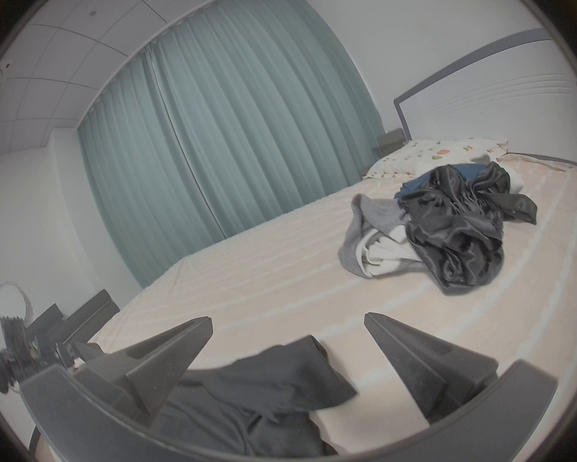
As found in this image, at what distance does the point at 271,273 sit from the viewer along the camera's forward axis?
1.361ft

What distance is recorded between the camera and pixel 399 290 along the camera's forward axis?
7.98 inches

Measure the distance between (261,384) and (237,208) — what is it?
142.2 cm

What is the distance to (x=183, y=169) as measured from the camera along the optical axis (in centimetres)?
132.9

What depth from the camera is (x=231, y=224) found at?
4.870 feet

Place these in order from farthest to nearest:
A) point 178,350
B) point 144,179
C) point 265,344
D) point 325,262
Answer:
point 144,179
point 325,262
point 265,344
point 178,350

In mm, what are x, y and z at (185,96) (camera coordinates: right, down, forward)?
(-927, -1239, 1120)

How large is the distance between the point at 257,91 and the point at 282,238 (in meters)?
1.307

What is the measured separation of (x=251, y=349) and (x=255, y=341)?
1.3cm

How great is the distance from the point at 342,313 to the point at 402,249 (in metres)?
0.125

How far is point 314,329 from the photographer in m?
0.207

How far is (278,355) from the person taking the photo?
0.160 m

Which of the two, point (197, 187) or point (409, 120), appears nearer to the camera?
point (409, 120)

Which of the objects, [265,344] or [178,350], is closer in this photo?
[178,350]

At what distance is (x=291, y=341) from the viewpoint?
0.203m

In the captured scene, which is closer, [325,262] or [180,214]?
[325,262]

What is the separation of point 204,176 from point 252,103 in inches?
29.45

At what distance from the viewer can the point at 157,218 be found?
1.475m

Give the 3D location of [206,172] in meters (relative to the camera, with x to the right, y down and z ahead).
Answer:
(-0.725, -0.518, 1.343)

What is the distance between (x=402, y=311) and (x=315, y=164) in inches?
51.96

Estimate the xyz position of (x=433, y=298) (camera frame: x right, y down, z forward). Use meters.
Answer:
(0.183, 0.083, 0.161)

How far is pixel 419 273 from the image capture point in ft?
0.683

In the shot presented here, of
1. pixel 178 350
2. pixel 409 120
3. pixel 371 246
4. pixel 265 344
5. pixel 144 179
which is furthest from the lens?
pixel 144 179
